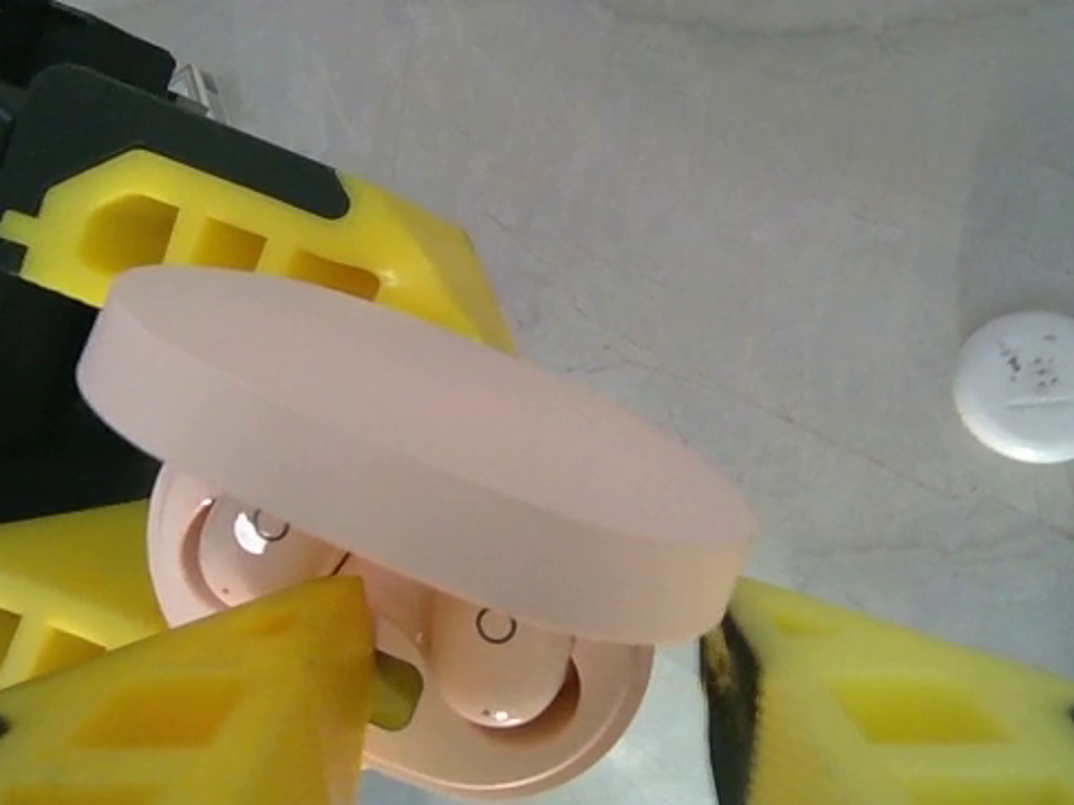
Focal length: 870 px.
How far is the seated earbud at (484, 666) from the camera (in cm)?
9.1
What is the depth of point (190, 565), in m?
0.096
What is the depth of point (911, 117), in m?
0.322
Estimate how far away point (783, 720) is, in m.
0.065
